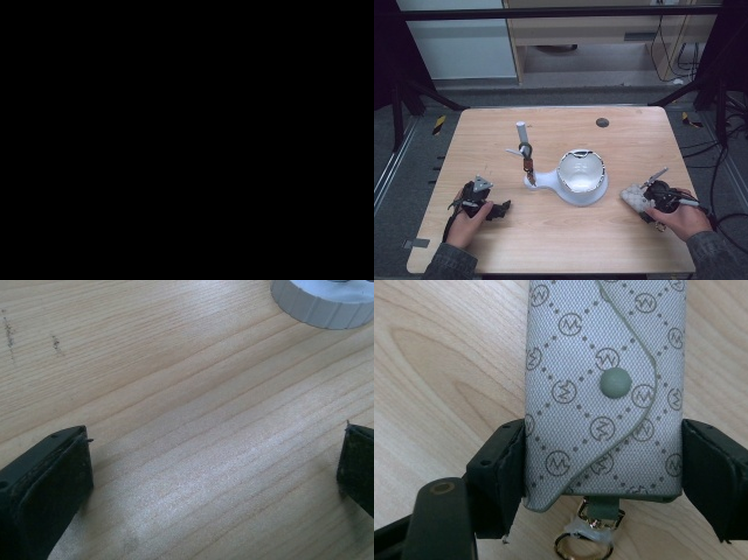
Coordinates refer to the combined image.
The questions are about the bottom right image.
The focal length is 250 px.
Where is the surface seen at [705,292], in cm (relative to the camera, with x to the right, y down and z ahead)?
(7.5, -6.7, 12.6)

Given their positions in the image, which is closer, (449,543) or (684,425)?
(449,543)

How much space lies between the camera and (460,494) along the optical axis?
0.211 feet

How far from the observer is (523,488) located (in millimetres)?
89

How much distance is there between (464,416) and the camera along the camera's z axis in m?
0.127

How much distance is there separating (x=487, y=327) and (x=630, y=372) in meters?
0.080

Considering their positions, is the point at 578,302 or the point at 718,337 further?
the point at 718,337

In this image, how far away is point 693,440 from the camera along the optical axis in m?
0.079

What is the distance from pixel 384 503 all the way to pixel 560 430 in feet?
0.330

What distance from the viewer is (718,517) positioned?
0.225 ft

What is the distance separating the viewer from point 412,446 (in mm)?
127

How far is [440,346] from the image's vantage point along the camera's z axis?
0.127 m

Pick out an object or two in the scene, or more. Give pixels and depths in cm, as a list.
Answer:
- grey patterned key pouch (606, 385): 8.1 cm

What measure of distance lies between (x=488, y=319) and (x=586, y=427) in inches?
3.18

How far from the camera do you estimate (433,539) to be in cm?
5.1

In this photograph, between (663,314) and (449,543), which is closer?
(449,543)

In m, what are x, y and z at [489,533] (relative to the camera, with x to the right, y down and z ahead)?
(-0.020, 0.032, 0.072)

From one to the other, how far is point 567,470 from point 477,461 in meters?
0.029
